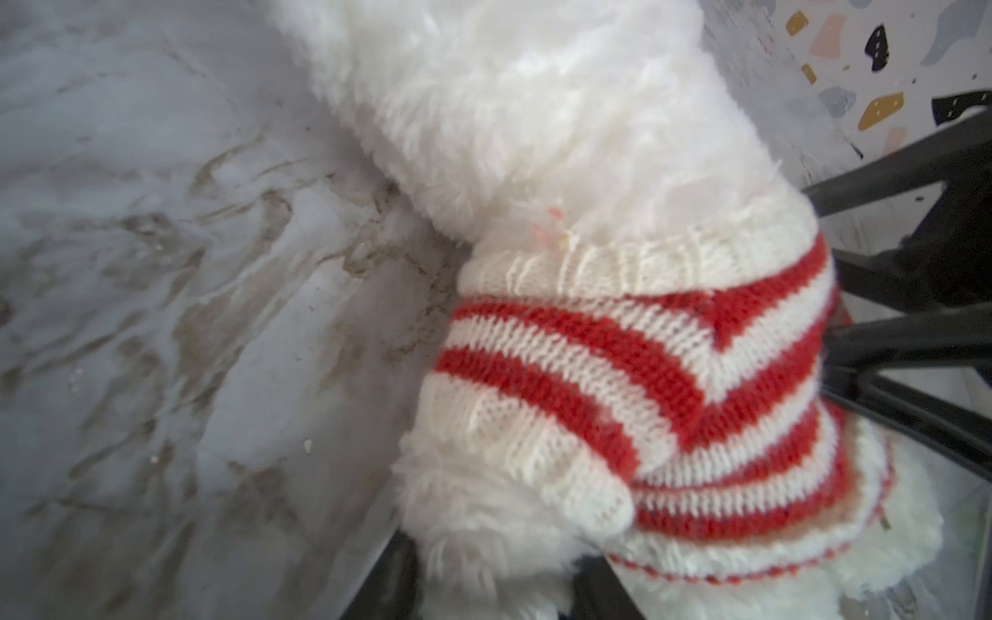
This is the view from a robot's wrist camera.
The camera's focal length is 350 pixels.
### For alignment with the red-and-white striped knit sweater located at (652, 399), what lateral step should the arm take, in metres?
Right: 0.031m

